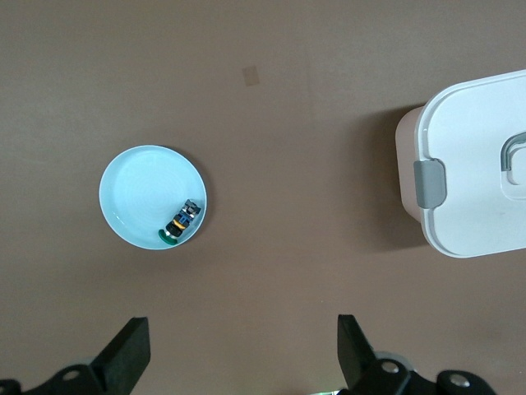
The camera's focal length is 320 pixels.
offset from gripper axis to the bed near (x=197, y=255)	Not visible
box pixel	(x=468, y=164)
